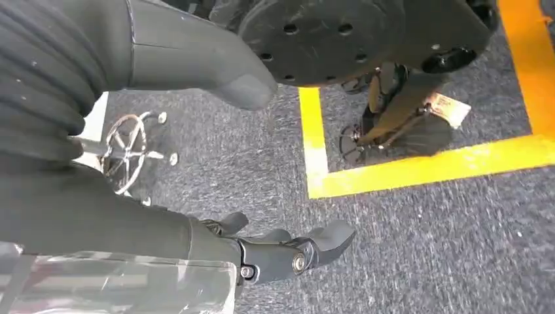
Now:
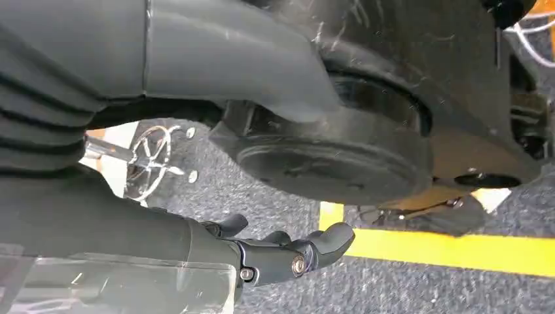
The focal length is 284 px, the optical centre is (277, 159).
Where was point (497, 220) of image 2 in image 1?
[462, 133]
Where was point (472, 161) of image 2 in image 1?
[436, 36]
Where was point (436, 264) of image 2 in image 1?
[417, 184]
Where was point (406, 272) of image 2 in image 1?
[392, 197]
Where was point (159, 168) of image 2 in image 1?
[137, 156]
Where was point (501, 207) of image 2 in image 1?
[465, 121]
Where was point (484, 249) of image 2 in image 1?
[456, 161]
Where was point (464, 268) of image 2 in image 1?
[441, 181]
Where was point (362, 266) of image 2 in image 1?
[353, 202]
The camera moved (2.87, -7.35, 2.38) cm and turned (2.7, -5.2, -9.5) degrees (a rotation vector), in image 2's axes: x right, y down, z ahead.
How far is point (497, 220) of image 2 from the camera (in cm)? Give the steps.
In image 1: (462, 133)
Lens distortion: small
Without the rotation = (462, 133) rotated by (-2.7, 5.2, 9.5) degrees = (502, 180)
Shift in y = 180 - 220 = -40 px
Pixels from centre = 180 - 159 = 21 px
Depth = (focal length · move down - pixels from centre · move ahead) / shift = (284 · (-7.35) - 21 · 2.38) / (-40) = (-2087.4 - 49.98) / (-40) = -2137.38 / (-40) = 53.4 cm
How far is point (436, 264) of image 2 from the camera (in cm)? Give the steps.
In image 1: (417, 184)
Lens distortion: small
Without the rotation = (417, 184) rotated by (-2.7, 5.2, 9.5) degrees = (444, 225)
Shift in y = 225 - 264 = -39 px
Pixels from centre = 225 - 159 = 66 px
Depth = (focal length · move down - pixels from centre · move ahead) / shift = (284 · (-7.35) - 66 · 2.38) / (-39) = (-2087.4 - 157.08) / (-39) = -2244.48 / (-39) = 57.6 cm
